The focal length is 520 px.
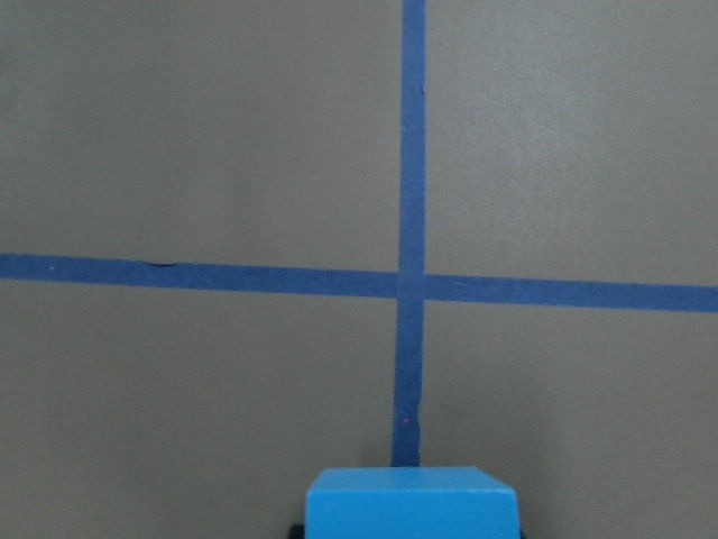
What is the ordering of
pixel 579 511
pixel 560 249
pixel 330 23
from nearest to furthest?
pixel 579 511 → pixel 560 249 → pixel 330 23

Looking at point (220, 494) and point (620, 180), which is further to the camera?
point (620, 180)

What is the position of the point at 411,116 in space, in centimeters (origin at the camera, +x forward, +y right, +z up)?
(21.1, 2.1, 6.2)

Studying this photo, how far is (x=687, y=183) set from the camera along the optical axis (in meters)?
0.204

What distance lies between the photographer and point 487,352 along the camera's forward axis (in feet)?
0.623

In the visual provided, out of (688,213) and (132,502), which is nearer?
(132,502)

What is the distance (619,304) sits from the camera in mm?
194

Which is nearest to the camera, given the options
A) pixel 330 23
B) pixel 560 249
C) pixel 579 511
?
pixel 579 511

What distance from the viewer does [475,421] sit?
184mm

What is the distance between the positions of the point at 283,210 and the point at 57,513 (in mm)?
133

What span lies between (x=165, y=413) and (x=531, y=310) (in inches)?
5.46

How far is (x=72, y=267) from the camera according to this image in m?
0.198

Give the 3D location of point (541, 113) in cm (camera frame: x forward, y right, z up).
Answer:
(21.1, 7.4, 6.3)

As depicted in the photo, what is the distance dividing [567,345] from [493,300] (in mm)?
31

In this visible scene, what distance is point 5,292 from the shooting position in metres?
0.196

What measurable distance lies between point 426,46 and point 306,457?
170 mm

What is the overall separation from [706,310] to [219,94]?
20.8 centimetres

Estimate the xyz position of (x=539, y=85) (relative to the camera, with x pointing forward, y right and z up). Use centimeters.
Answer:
(21.4, 7.4, 7.5)

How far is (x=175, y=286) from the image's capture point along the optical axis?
0.643 ft

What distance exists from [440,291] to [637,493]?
3.82 inches

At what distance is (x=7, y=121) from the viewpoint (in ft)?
0.695

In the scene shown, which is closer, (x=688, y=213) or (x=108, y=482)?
(x=108, y=482)

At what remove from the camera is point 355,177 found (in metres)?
0.205
